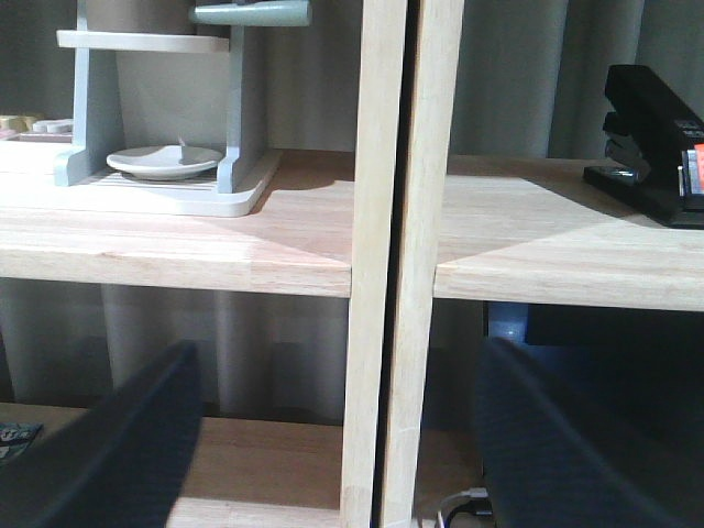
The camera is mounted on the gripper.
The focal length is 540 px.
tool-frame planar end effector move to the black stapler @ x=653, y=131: Right 22.5 cm, up 0.4 cm
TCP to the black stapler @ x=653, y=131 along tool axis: 27.6 cm
